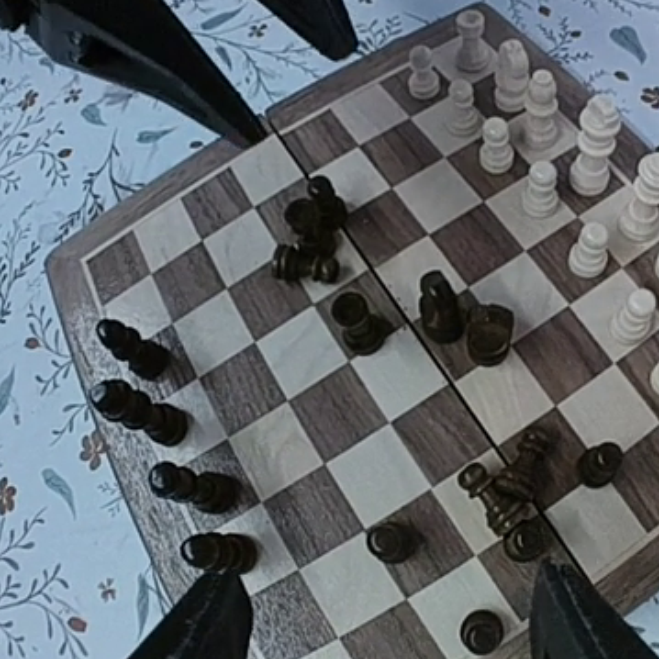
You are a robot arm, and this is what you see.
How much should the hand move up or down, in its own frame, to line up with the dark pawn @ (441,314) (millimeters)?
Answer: Down: 20mm
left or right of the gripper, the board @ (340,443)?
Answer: Left
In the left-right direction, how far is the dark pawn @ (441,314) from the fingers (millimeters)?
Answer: Right: 22mm
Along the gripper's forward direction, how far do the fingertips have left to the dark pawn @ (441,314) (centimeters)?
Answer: 13.5cm
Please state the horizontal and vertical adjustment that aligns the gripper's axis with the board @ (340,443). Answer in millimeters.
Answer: Left: 15mm, down: 72mm
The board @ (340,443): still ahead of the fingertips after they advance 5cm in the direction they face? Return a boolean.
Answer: True
